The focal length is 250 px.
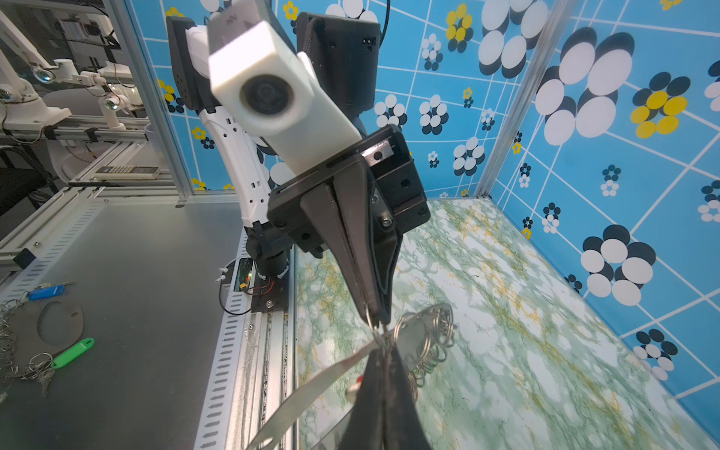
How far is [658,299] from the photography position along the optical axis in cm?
54.6

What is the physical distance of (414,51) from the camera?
0.67m

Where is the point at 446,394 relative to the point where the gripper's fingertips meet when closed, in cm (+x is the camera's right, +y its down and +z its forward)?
(11.6, 23.9, 34.7)

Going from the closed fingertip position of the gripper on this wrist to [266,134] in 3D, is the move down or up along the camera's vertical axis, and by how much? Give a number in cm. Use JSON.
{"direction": "up", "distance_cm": 8.9}

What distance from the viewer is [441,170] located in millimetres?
929

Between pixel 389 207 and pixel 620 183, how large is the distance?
0.71 m

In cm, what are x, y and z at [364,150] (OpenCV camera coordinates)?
(-1.0, -4.1, 16.3)

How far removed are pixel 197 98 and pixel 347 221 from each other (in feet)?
1.28

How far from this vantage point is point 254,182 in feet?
1.45

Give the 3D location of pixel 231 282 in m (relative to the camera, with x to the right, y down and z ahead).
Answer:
(-0.320, 0.130, 0.538)

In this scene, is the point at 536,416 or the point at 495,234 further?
the point at 495,234

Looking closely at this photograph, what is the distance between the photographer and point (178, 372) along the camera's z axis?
407 mm

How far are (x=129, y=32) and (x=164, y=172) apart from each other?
37.6 cm

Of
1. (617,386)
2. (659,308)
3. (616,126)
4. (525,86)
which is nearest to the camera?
(617,386)

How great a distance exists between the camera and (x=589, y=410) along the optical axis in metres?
0.45

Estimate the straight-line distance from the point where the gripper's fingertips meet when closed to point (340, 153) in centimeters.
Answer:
11.7

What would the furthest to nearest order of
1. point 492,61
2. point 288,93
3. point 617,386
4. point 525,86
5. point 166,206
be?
point 525,86
point 492,61
point 166,206
point 617,386
point 288,93

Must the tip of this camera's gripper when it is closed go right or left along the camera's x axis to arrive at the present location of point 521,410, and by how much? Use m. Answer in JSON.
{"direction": "right", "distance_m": 0.245}

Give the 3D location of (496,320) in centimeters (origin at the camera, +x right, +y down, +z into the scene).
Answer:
(26.0, 21.6, 56.8)

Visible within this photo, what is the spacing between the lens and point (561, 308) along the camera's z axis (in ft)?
2.04

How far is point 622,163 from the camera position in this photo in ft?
1.97

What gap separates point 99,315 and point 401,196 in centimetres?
61.1

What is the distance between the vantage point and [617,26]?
0.60 meters

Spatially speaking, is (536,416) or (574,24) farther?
(574,24)

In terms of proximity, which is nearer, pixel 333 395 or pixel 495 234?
pixel 333 395

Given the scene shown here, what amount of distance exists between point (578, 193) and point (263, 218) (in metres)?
0.80

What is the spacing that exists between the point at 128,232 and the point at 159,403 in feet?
1.35
